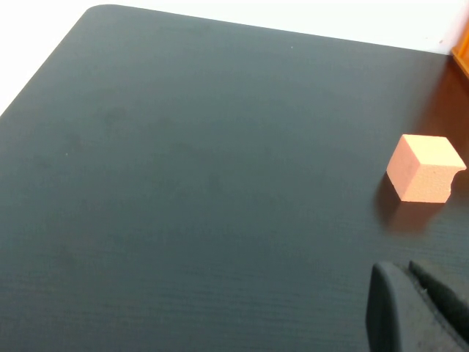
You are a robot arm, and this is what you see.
Q: Depth of the orange cube from the viewer, in cm? A rough figure will do. Return JSON.
A: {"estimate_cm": 32}
Q: Planning a pinch grasp: is the orange cube narrower than the 4 centimetres finger gap? Return JSON.
A: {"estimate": false}
